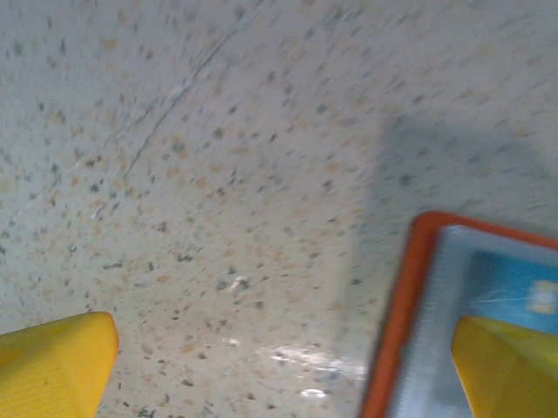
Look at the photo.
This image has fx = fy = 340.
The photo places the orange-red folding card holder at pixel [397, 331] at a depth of 12.4 cm.
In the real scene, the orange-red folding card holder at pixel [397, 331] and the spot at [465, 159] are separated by 6.7 cm, point to point.
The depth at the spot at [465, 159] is 12.2 cm.
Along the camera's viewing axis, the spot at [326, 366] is 12.3 cm out.
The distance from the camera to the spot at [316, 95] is 11.7 cm.
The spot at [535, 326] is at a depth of 12.3 cm.
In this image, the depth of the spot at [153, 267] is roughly 11.6 cm.
